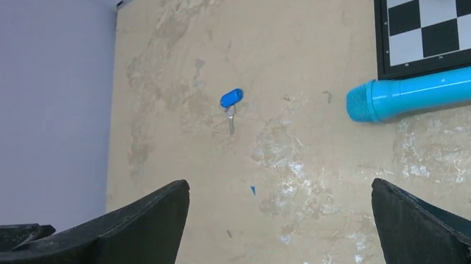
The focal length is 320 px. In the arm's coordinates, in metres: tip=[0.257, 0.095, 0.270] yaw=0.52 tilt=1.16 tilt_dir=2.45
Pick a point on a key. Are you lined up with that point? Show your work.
Key: at (230, 110)
Spot straight below the gripper: (427, 213)
Error right in the picture ~ -0.297 m
Error up in the picture ~ 0.177 m
Picture right, in the arm's axes = (cos(yaw), sin(yaw)) = (cos(0.52), sin(0.52)) = (0.868, 0.497)
Picture up, in the arm's axes = (-sin(yaw), cos(yaw)) = (-0.497, 0.868)
Move = error right * picture right + error up * picture up = -0.297 * (0.868, 0.497) + 0.177 * (-0.497, 0.868) = (-0.346, 0.006) m
New position = tip + move = (0.257, 0.095) + (-0.346, 0.006) = (-0.089, 0.101) m
Distance to move = sqrt((-0.346)**2 + 0.006**2) = 0.346 m
Lined up (within 0.02 m)? 0.346 >= 0.02, so no
